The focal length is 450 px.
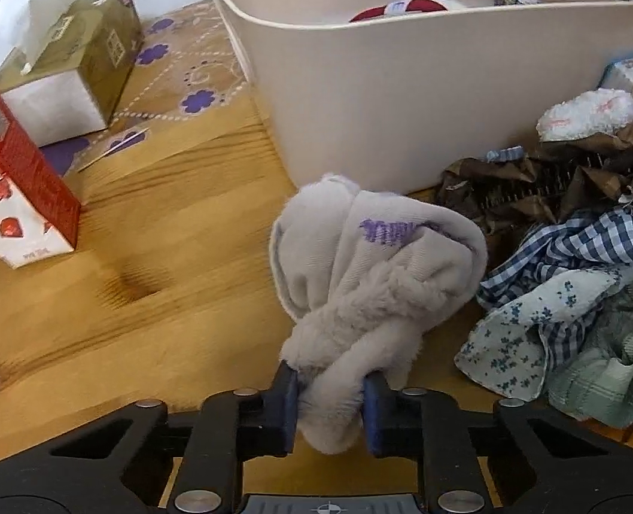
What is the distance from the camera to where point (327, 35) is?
0.13 m

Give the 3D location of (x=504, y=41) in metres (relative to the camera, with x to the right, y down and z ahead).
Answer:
(0.070, -0.082, 0.144)

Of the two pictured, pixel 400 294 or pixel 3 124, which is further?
pixel 3 124

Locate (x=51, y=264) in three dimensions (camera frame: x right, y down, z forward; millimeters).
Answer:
(-167, 4, 246)

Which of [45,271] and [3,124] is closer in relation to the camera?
[3,124]

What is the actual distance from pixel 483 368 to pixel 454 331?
2.7 cm

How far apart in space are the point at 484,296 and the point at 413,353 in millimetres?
56

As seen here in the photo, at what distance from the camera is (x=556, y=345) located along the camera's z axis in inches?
6.57

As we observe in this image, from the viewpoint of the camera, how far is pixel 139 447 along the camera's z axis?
75 mm

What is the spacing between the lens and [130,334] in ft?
0.71

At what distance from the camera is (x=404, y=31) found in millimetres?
133

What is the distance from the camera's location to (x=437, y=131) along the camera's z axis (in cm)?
18.6

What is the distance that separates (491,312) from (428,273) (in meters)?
0.05

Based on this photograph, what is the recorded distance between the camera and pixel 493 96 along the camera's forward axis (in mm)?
173

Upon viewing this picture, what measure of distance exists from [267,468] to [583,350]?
5.75 inches

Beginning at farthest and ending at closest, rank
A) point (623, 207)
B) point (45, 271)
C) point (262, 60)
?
point (45, 271), point (262, 60), point (623, 207)

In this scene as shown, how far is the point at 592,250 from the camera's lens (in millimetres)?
142

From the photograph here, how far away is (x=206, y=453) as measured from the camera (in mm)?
75

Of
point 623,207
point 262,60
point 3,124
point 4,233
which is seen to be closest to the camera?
point 623,207

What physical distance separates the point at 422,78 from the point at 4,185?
21.0 cm

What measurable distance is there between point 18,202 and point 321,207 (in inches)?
6.82

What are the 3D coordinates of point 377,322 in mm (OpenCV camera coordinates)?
(19, 21, 141)

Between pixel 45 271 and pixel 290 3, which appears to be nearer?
pixel 45 271
